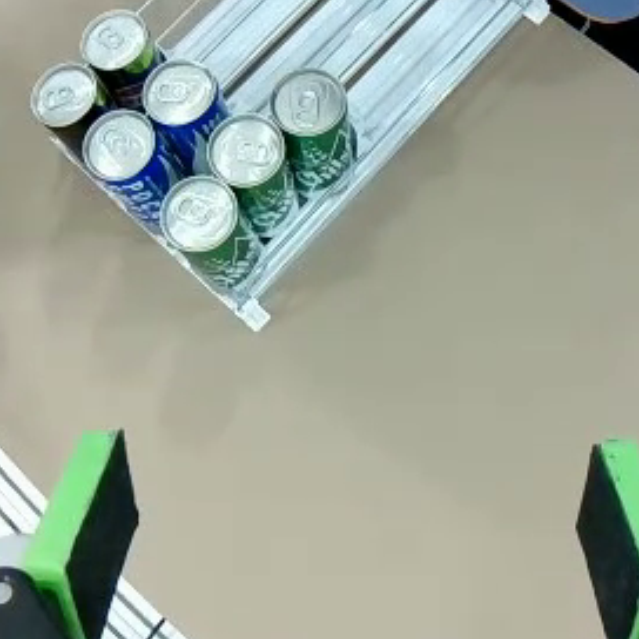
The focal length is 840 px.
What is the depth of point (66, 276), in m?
0.68
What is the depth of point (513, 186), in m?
0.68
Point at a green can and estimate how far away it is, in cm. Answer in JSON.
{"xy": [311, 106], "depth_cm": 55.8}
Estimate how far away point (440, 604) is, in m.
0.58
